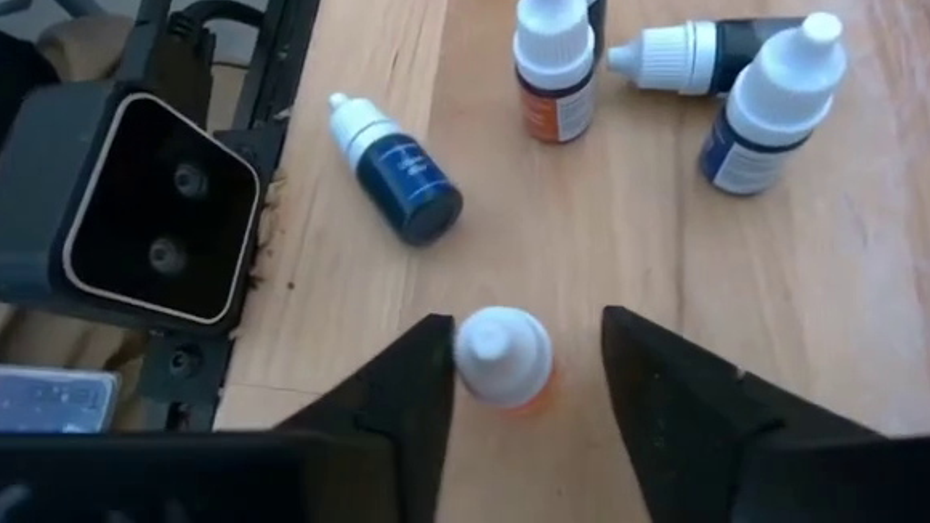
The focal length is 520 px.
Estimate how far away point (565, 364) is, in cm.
11.9
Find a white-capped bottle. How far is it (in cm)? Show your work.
Pixel: (553, 39)
Edge pixels: (513, 52), (592, 52)
Size in the image = 592 - 513 = 79 px
True size ~ 1.7 cm
Depth = focal length * true size / size in the image = 520 * 1.7 / 79 = 11.2 cm
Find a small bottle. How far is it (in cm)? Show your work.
Pixel: (416, 196)
Edge pixels: (362, 185), (414, 142)
Size in the image = sqrt((414 - 362)**2 + (185 - 142)**2) = 67 px
True size ~ 1.7 cm
Depth = focal length * true size / size in the image = 520 * 1.7 / 67 = 13.2 cm
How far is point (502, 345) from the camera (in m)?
0.088
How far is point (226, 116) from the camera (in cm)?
16.0
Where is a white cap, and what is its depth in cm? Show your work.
Pixel: (501, 345)
Edge pixels: (503, 307), (503, 406)
Size in the image = 406 - 307 = 99 px
True size ~ 1.8 cm
Depth = focal length * true size / size in the image = 520 * 1.8 / 99 = 9.5 cm
